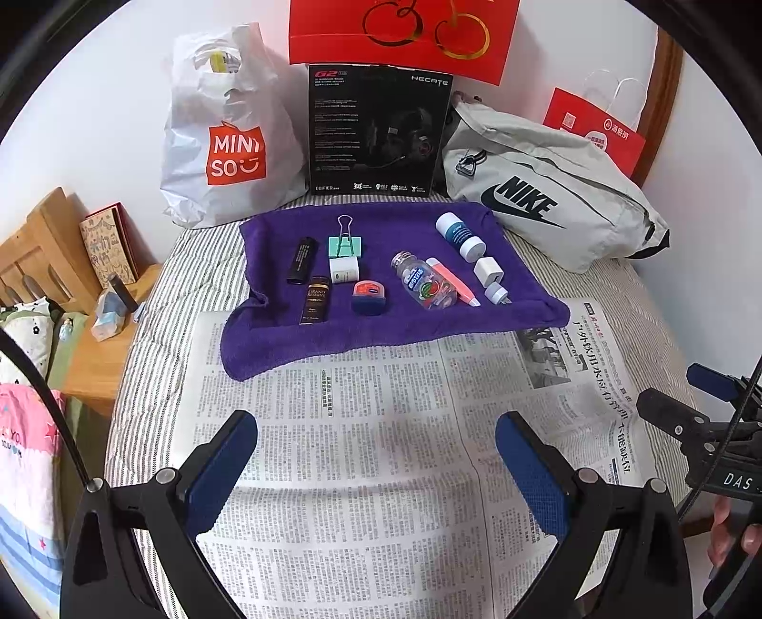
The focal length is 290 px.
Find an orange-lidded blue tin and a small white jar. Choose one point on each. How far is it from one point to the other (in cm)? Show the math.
Orange-lidded blue tin: pixel (367, 297), depth ≈ 30.3 cm
Small white jar: pixel (344, 271), depth ≈ 31.9 cm
Offset across the image ≈ 4.1 cm
Depth offset = 31.9 − 30.3 = 1.6 cm
Distance = √(offset across the image² + depth offset²) = √(4.1² + 1.6²) = 4.4 cm
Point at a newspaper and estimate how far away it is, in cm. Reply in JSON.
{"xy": [381, 429], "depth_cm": 24.8}
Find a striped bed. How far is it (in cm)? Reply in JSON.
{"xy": [161, 287], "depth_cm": 32.4}
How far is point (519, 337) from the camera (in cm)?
31.7
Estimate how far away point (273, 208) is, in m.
0.419
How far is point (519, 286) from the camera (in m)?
0.340
